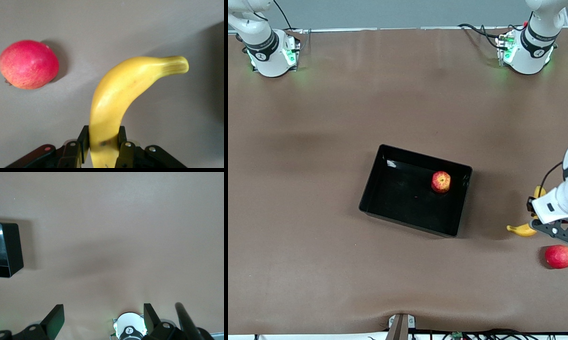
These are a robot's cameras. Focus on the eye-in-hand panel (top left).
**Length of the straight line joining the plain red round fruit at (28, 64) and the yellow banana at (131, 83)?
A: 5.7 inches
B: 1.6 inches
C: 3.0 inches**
A

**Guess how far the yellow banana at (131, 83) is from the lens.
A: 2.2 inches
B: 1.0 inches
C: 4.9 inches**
C

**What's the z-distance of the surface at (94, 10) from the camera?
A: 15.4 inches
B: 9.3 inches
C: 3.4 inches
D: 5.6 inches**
B

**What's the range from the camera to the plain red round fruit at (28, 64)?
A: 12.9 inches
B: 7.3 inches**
B

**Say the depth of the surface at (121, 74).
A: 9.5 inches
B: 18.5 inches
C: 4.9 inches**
C

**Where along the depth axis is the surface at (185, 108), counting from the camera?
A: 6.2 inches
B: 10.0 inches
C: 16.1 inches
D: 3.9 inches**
B

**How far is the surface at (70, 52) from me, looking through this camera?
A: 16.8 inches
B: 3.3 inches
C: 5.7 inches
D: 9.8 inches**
D

